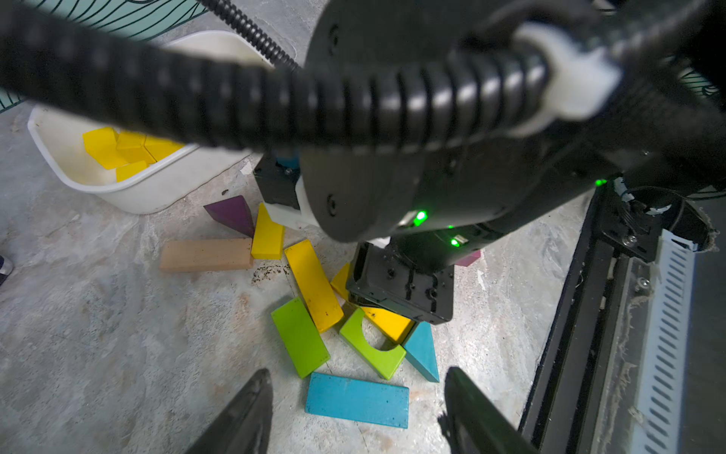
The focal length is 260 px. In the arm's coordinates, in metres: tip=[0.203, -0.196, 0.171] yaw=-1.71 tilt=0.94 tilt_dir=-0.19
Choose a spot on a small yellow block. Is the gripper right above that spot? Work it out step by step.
Small yellow block: at (268, 240)
Spot straight below the gripper: (347, 373)
Offset right in the picture ≈ -0.087 m
Offset up in the picture ≈ 0.120 m
Picture right, in the arm's axes = (cos(yaw), sin(yaw)) = (cos(-1.71), sin(-1.71)) = (-0.139, -0.990)
Picture up, in the arm's axes = (-sin(yaw), cos(yaw)) = (0.990, -0.139)
Move = offset right × picture right + offset up × picture up = -0.087 × (-0.139, -0.990) + 0.120 × (0.990, -0.139) = (0.131, 0.069) m
Goal = tip + move = (0.203, -0.196) + (0.131, 0.069) = (0.334, -0.127) m
Length of the move = √(0.131² + 0.069²) = 0.148 m
Lined up (within 0.02 m)? 0.148 ≥ 0.02, so no
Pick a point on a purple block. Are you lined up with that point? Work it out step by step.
Purple block: at (230, 212)
Spot straight below the gripper: (347, 373)
Offset right in the picture ≈ -0.127 m
Offset up in the picture ≈ 0.143 m
Picture right, in the arm's axes = (cos(yaw), sin(yaw)) = (cos(-1.71), sin(-1.71)) = (-0.139, -0.990)
Picture up, in the arm's axes = (-sin(yaw), cos(yaw)) = (0.990, -0.139)
Move = offset right × picture right + offset up × picture up = -0.127 × (-0.139, -0.990) + 0.143 × (0.990, -0.139) = (0.159, 0.106) m
Goal = tip + move = (0.203, -0.196) + (0.159, 0.106) = (0.362, -0.090) m
Length of the move = √(0.159² + 0.106²) = 0.191 m
Lined up (within 0.02 m)? 0.191 ≥ 0.02, so no
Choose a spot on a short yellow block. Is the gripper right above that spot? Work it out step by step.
Short yellow block: at (99, 139)
Spot straight below the gripper: (347, 373)
Offset right in the picture ≈ -0.290 m
Offset up in the picture ≈ 0.225 m
Picture right, in the arm's axes = (cos(yaw), sin(yaw)) = (cos(-1.71), sin(-1.71)) = (-0.139, -0.990)
Picture up, in the arm's axes = (-sin(yaw), cos(yaw)) = (0.990, -0.139)
Move = offset right × picture right + offset up × picture up = -0.290 × (-0.139, -0.990) + 0.225 × (0.990, -0.139) = (0.263, 0.256) m
Goal = tip + move = (0.203, -0.196) + (0.263, 0.256) = (0.466, 0.060) m
Length of the move = √(0.263² + 0.256²) = 0.367 m
Lined up (within 0.02 m)? 0.367 ≥ 0.02, so no
